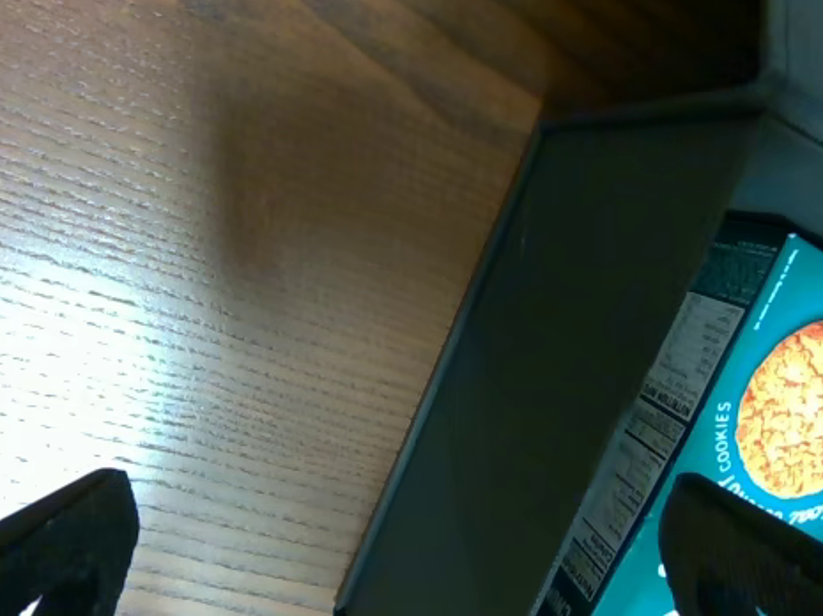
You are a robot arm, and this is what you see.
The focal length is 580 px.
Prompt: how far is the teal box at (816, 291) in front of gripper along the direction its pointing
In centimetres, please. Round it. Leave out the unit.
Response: 8

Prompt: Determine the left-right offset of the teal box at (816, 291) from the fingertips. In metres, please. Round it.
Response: right by 0.12

